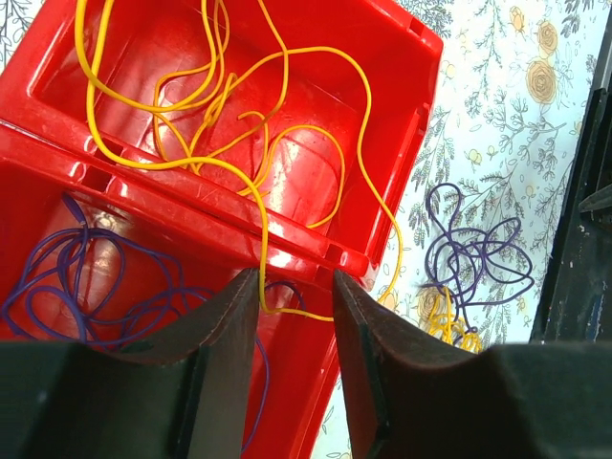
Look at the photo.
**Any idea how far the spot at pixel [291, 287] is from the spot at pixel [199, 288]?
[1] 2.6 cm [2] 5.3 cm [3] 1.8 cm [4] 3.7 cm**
2

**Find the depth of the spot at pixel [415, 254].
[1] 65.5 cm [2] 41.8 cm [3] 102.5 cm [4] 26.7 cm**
4

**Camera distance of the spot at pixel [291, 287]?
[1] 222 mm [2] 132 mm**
1

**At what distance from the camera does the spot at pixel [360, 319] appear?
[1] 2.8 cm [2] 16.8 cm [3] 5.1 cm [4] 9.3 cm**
4

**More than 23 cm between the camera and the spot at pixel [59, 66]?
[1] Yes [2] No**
2

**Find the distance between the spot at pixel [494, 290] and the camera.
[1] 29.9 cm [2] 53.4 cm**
1

